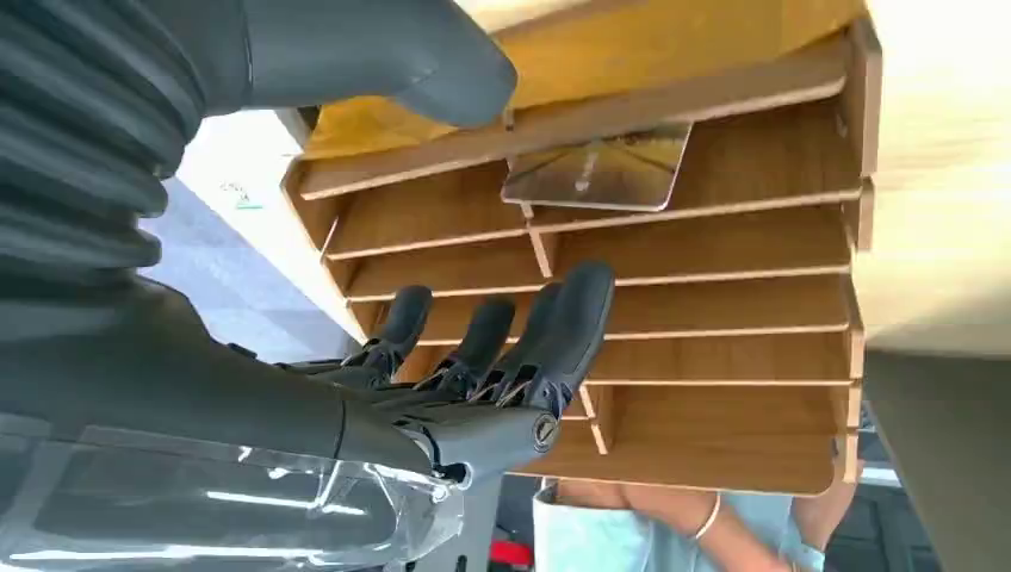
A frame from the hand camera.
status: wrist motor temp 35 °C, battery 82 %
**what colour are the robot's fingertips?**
The fingertips are black.

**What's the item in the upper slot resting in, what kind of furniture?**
A wooden shelf unit

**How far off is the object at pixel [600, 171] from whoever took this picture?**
16.5cm.

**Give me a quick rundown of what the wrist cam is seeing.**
A dark robotic hand with black-tipped fingers is reaching in front of a wooden unit with several shelf slots. A thin rectangular item with a shiny picture-like face is sitting in one of the upper slots. Someone's arms and light blue clothing show at the bottom edge.

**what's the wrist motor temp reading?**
35 °C

